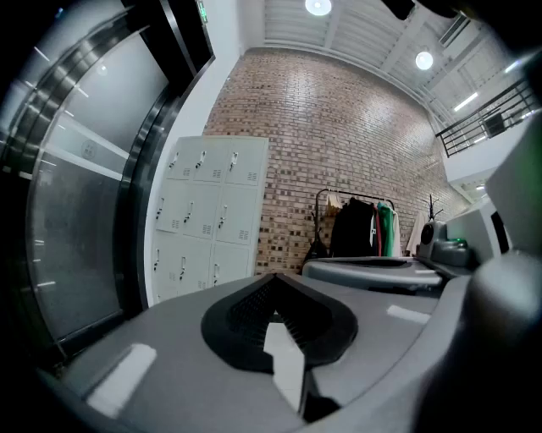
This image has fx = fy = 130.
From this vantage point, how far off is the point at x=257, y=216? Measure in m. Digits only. 0.98
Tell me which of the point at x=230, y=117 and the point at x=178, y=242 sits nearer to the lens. point at x=178, y=242
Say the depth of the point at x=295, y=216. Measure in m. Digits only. 1.36
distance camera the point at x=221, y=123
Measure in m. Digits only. 1.44
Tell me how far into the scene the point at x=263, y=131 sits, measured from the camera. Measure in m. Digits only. 1.45
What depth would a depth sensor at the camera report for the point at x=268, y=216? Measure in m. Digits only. 1.35
